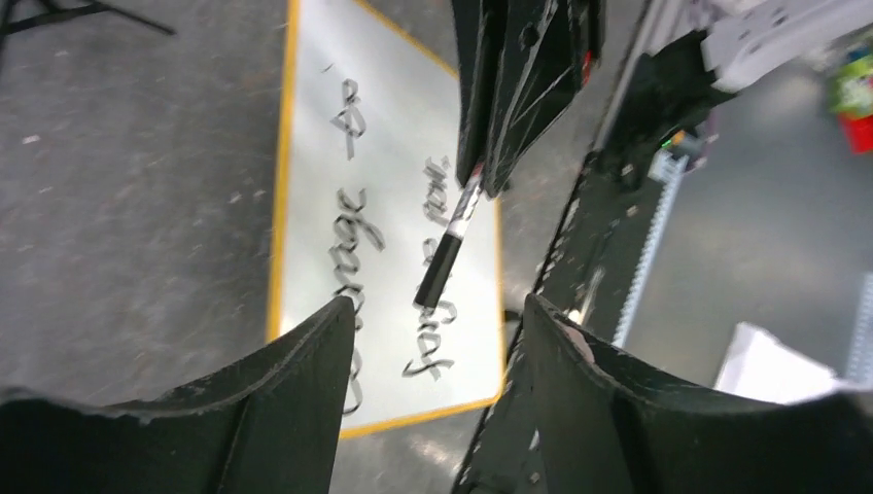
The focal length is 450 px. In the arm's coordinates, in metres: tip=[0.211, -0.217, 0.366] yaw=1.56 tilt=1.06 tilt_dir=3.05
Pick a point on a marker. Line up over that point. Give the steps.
Marker: at (438, 272)
Where the gripper would land: (398, 315)
Offset right in the image ≈ 0.011 m
Offset up in the image ≈ 0.019 m
Image right, in the arm's axes = (cos(yaw), sin(yaw)) = (cos(1.56), sin(1.56)) = (0.011, 1.000)
Image up, in the arm's axes = (-sin(yaw), cos(yaw)) = (-1.000, 0.011)
Move = offset right × image right + offset up × image up = 0.011 × (0.011, 1.000) + 0.019 × (-1.000, 0.011) = (-0.019, 0.011) m
Goal = tip + move = (0.211, -0.217) + (-0.019, 0.011) = (0.192, -0.206) m
Distance to move = √((-0.019)² + 0.011²) = 0.022 m
Lined up to begin with (within 0.02 m)? 0.022 ≥ 0.02, so no
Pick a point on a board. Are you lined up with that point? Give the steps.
Board: at (368, 192)
Where the gripper would land: (398, 315)
Offset right in the image ≈ -0.027 m
Offset up in the image ≈ 0.096 m
Image right, in the arm's axes = (cos(yaw), sin(yaw)) = (cos(1.56), sin(1.56)) = (0.011, 1.000)
Image up, in the arm's axes = (-sin(yaw), cos(yaw)) = (-1.000, 0.011)
Move = offset right × image right + offset up × image up = -0.027 × (0.011, 1.000) + 0.096 × (-1.000, 0.011) = (-0.096, -0.026) m
Goal = tip + move = (0.211, -0.217) + (-0.096, -0.026) = (0.115, -0.243) m
Distance to move = √((-0.096)² + (-0.026)²) = 0.099 m
Lined up (within 0.02 m)? 0.099 ≥ 0.02, so no
